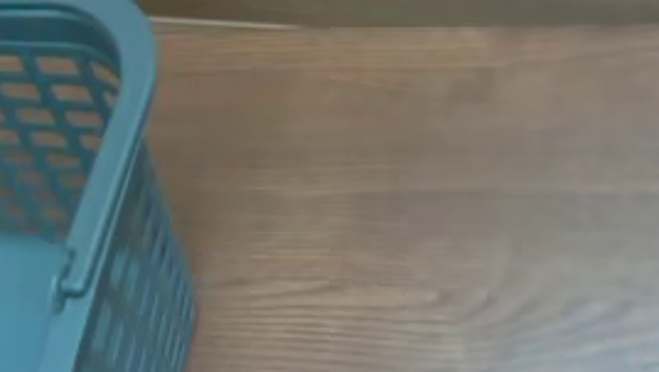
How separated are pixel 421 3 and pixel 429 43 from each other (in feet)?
0.14

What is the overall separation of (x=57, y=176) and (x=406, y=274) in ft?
0.88

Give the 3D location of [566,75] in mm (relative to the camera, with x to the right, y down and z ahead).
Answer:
(193, -88, 695)

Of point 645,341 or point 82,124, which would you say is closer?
point 82,124

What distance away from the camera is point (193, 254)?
25.52 inches

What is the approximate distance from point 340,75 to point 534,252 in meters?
0.23

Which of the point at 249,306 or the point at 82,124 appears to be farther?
the point at 249,306

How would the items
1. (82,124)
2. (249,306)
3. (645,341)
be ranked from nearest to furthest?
(82,124) < (645,341) < (249,306)

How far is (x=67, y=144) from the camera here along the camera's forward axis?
51.6 cm

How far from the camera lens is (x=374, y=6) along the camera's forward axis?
0.76 metres

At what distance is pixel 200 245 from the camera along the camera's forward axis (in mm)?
652

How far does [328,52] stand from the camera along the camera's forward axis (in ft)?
2.43

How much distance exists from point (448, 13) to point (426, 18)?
21 millimetres

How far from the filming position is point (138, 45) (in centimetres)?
38.9

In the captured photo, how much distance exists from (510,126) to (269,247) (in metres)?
0.22

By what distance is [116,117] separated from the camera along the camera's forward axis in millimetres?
368

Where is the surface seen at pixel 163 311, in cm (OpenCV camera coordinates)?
(-10.6, 7.9, 49.5)

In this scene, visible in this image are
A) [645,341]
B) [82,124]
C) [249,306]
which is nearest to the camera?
[82,124]

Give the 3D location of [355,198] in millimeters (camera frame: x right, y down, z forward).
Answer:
(19, 11, 658)

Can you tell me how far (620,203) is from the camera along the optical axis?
62.7 cm

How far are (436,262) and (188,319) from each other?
0.19m

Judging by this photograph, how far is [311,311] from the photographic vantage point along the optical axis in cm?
60.9

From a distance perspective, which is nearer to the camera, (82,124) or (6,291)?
(82,124)
